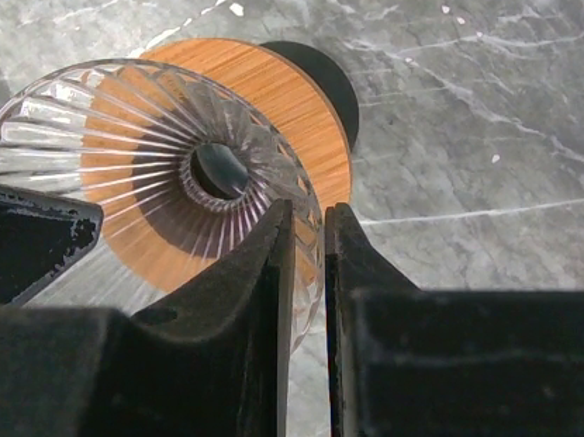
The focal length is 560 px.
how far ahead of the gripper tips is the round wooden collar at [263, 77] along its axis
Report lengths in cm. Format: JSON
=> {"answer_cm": 5.5}
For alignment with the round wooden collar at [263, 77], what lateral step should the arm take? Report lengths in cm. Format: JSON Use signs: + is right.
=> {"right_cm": -2.2}
